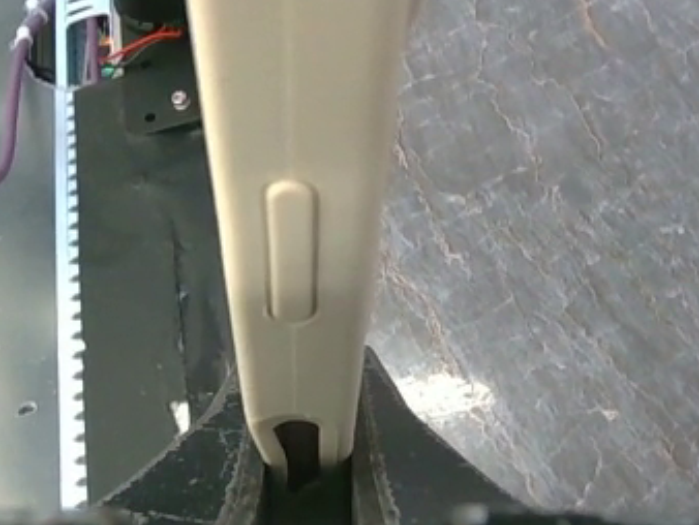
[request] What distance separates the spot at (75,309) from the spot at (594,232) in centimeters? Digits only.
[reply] 26.5
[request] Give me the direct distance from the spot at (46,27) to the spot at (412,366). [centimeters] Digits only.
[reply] 33.3
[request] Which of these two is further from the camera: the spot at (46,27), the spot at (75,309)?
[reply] spot at (46,27)
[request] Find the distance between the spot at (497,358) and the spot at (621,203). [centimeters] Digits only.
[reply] 9.8
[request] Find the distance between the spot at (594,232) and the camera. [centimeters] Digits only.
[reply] 38.9
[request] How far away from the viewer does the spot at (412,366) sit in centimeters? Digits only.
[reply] 37.8
